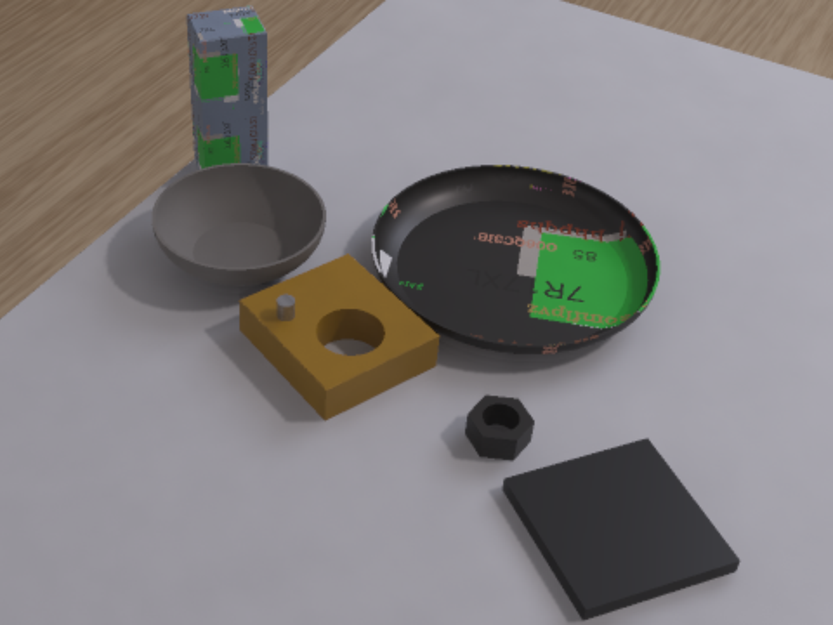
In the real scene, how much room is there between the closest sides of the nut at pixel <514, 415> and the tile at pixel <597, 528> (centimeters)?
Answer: 1.3
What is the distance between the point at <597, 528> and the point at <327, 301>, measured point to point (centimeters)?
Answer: 16.8
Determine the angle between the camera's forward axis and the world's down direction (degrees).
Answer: 48
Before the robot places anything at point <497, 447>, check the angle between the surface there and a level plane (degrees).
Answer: 88
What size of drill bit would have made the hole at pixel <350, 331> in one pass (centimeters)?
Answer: 3.2
